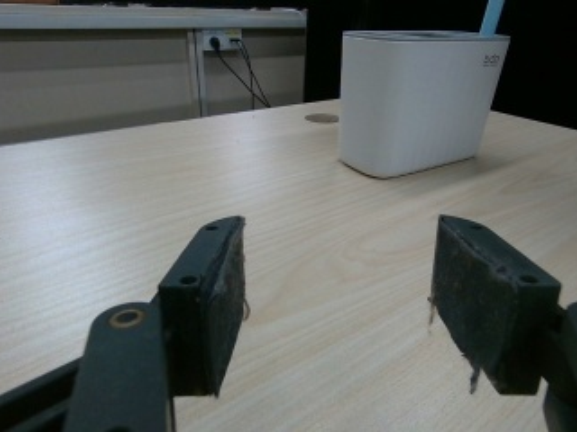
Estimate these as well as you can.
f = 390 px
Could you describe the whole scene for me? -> Two dark gripper fingers, with some frayed bits hanging off them, are spread apart over a pale wood-grain tabletop. A white container with something light blue sticking up from it stands toward the back right. Behind the table are a grey panel and an outlet with black cables plugged in.
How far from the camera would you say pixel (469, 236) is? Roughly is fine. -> 87 mm.
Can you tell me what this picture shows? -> An open black gripper is over a light wood-grain table, with a white container standing further back.
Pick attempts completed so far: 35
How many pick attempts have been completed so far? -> 35 pick attempts
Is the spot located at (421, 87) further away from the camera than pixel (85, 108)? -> No.
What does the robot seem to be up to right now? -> Nothing clear; its open gripper is empty
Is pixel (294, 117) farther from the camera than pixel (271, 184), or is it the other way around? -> Pixel (294, 117).
